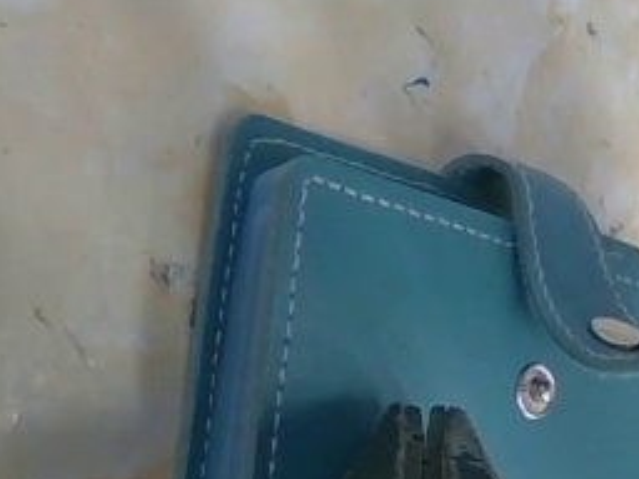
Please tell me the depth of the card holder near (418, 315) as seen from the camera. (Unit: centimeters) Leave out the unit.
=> 15.6
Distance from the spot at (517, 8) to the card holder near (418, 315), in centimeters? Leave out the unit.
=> 7.7
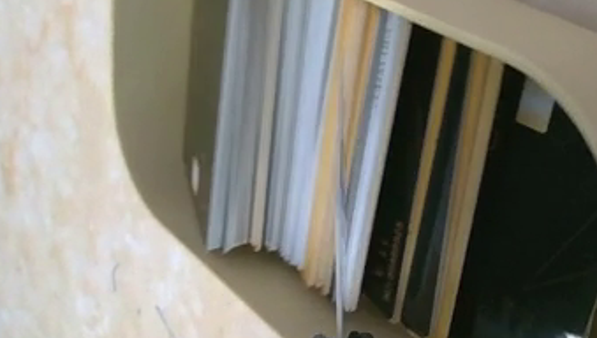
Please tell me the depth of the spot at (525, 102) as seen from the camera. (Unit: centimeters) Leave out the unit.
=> 16.5
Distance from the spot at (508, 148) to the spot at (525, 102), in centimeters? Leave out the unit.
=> 1.2
